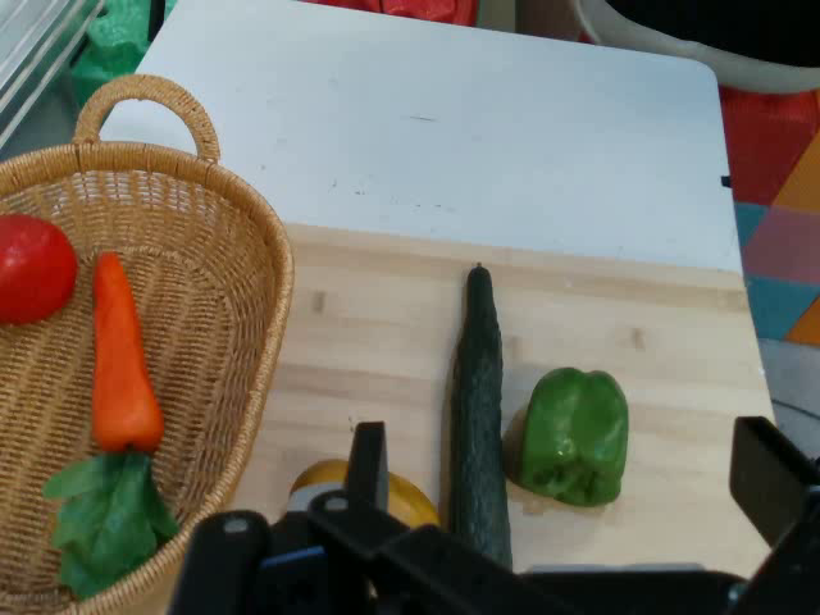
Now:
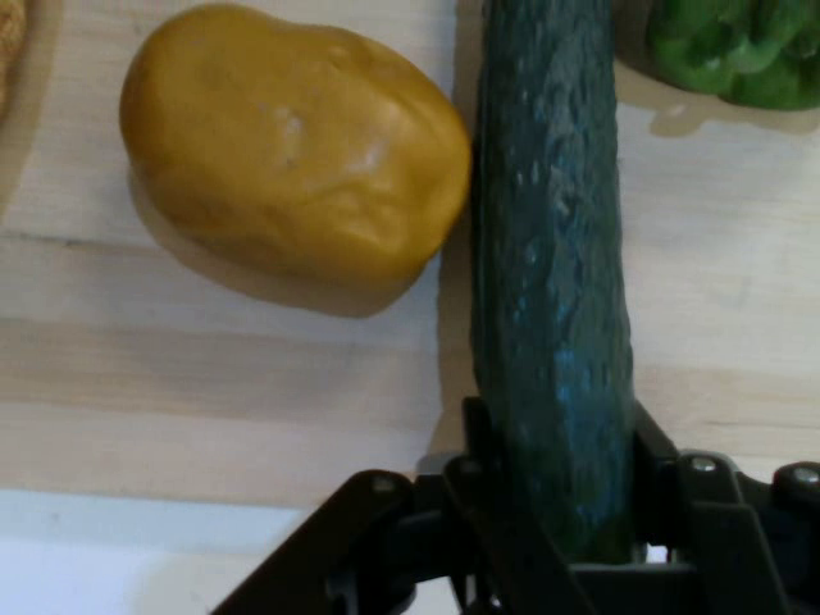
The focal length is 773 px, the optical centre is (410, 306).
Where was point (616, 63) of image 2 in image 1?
[508, 480]
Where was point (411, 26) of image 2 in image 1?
[412, 457]
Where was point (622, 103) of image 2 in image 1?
[509, 498]
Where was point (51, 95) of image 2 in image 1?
[244, 486]
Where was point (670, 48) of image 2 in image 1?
[526, 478]
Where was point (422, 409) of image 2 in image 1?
out of view
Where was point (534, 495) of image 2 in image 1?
out of view
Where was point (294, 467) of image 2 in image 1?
out of view
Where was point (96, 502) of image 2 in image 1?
out of view
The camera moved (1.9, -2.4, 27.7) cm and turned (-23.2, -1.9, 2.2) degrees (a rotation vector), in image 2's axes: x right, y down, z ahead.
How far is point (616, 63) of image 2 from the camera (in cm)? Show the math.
In image 1: (508, 480)
Lens distortion: small
With the camera's turn undone = (508, 480) rotated by (23.2, 1.9, -2.2) degrees = (534, 158)
Parallax in y = 158 − 63 = 95 px
Pixels from centre = 158 − 306 = -148 px
Depth = (focal length × move down − pixels from centre × move ahead) / parallax = (773 × (-2.4) − (-148) × 27.7) / 95 = (-1855.2 − (-4099.6)) / 95 = 2244.4 / 95 = 23.6 cm
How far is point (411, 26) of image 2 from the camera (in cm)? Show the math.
In image 1: (412, 457)
Lens distortion: small
With the camera's turn undone = (412, 457) rotated by (23.2, 1.9, -2.2) degrees = (438, 139)
Parallax in y = 139 − 26 = 113 px
Pixels from centre = 139 − 306 = -167 px
Depth = (focal length × move down − pixels from centre × move ahead) / parallax = (773 × (-2.4) − (-167) × 27.7) / 113 = (-1855.2 − (-4625.9)) / 113 = 2770.7 / 113 = 24.5 cm
